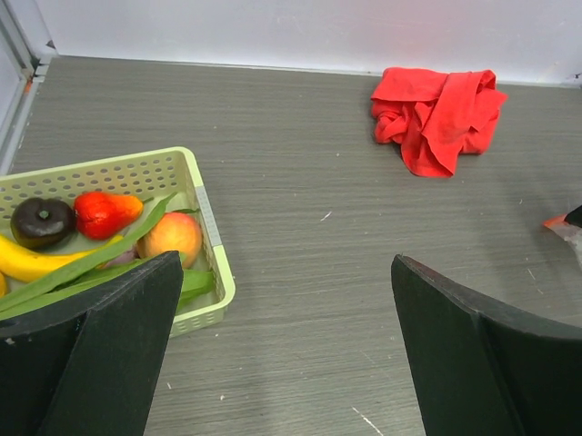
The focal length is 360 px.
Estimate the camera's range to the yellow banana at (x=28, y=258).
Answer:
15 in.
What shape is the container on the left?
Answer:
Rectangular with rounded corners
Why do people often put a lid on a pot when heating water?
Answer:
A lid traps heat and steam, so the water boils sooner.
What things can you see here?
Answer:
A pale basket of fruit and vegetables, a crumpled red cloth, a grey wood-look surface, two dark gripper fingers and part of something orange and clear at the right edge.
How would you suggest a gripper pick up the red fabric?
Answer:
Pinch a raised fold and lift.
